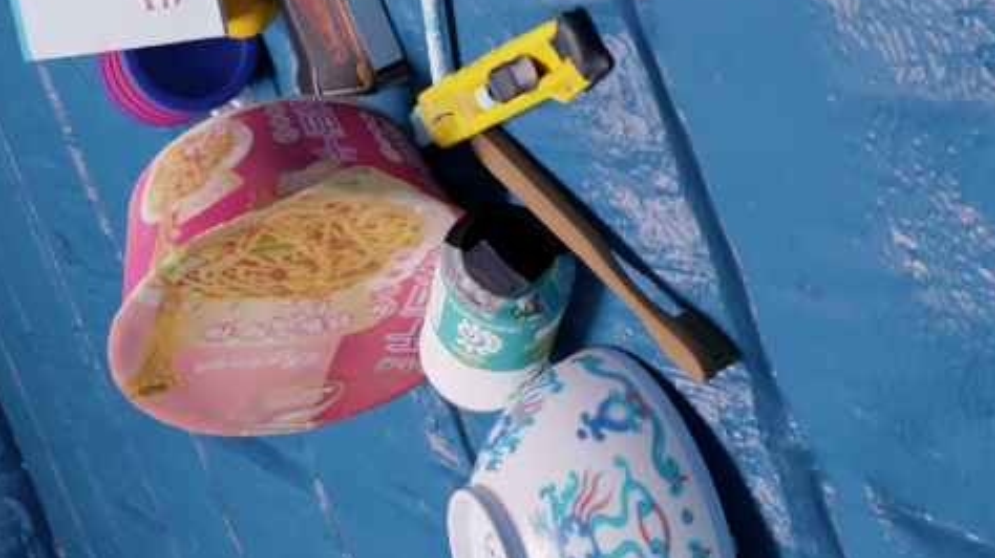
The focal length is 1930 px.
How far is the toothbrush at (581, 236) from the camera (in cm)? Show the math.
Edges: (482, 133), (722, 371)
Actual span across the line of sight ~ 13.0 cm
Apparent span = sqrt((722 - 482)**2 + (371 - 133)**2) = 338 px
Distance = focal length * actual span / apparent span = 1930 * 13.0 / 338 = 74.2 cm
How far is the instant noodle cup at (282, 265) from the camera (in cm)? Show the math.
Edges: (126, 218), (458, 216)
Actual span across the line of sight ~ 14.9 cm
Apparent span = sqrt((458 - 126)**2 + (218 - 216)**2) = 332 px
Distance = focal length * actual span / apparent span = 1930 * 14.9 / 332 = 86.6 cm
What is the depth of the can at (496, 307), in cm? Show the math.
Edges: (524, 208), (464, 410)
Actual span across the line of sight ~ 8.8 cm
Apparent span = sqrt((524 - 464)**2 + (410 - 208)**2) = 211 px
Distance = focal length * actual span / apparent span = 1930 * 8.8 / 211 = 80.5 cm
